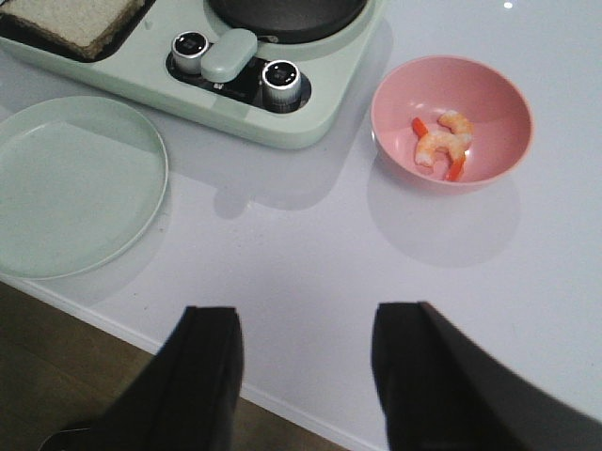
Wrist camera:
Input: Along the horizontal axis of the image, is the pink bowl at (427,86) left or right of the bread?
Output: Right.
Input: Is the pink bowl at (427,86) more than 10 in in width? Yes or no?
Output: No.
